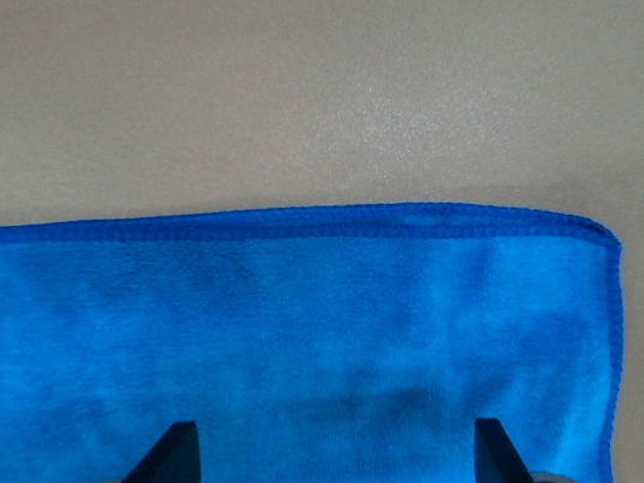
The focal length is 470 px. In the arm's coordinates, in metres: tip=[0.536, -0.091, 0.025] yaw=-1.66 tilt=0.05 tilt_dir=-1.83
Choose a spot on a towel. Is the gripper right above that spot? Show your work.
Towel: at (334, 344)
Where the gripper would land: (337, 404)
Offset right in the image ~ -0.001 m
Offset up in the image ~ 0.025 m
Image right, in the arm's axes = (cos(yaw), sin(yaw)) = (cos(-1.66), sin(-1.66)) = (-0.089, -0.996)
Image up, in the arm's axes = (-sin(yaw), cos(yaw)) = (0.996, -0.089)
Move = offset right * image right + offset up * image up = -0.001 * (-0.089, -0.996) + 0.025 * (0.996, -0.089) = (0.025, -0.001) m
Goal = tip + move = (0.536, -0.091) + (0.025, -0.001) = (0.561, -0.092) m
Length of the move = sqrt(0.025**2 + (-0.001)**2) = 0.025 m
Lined up (within 0.02 m)? 0.025 >= 0.02, so no
